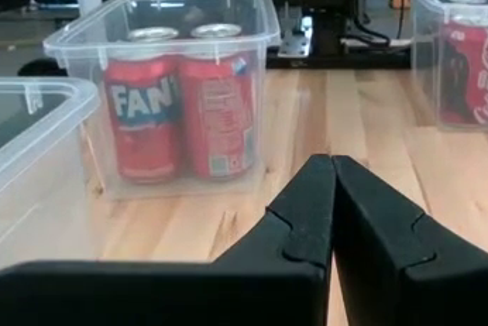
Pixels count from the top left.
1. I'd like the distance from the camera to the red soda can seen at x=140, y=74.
Depth: 0.324 metres.
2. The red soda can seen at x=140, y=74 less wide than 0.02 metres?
Nope.
